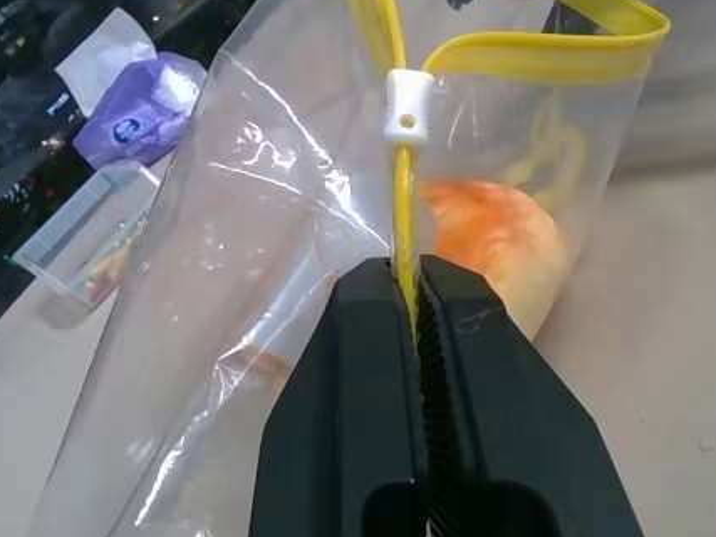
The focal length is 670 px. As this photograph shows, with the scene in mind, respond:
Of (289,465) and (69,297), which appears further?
(69,297)

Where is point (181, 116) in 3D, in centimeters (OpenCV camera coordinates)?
(-15.2, -12.9, 55.7)

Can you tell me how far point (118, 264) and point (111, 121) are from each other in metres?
0.16

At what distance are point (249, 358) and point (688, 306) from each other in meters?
0.10

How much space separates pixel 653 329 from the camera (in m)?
0.16

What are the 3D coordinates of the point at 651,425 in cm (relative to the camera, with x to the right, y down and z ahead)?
(6.1, 3.3, 14.3)

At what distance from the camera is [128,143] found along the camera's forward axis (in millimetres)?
549

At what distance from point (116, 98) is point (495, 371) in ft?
1.79

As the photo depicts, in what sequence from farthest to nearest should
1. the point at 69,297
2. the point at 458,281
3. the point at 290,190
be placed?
the point at 69,297 > the point at 290,190 > the point at 458,281

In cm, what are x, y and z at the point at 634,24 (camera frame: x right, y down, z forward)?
(7.2, -6.4, 17.2)

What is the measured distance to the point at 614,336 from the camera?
0.16 m

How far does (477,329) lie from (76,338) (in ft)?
1.34

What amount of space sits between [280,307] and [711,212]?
0.12 meters

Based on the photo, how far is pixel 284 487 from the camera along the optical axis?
6.2 centimetres

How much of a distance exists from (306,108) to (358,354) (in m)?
0.08

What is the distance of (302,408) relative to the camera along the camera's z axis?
6.9cm

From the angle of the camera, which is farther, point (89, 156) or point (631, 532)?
point (89, 156)

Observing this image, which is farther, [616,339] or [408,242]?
[616,339]

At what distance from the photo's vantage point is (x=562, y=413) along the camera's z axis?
0.07 metres

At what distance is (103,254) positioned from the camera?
47.1cm

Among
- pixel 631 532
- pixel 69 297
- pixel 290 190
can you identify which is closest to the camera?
pixel 631 532

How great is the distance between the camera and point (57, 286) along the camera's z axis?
0.46m

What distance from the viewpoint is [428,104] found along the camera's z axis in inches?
3.83
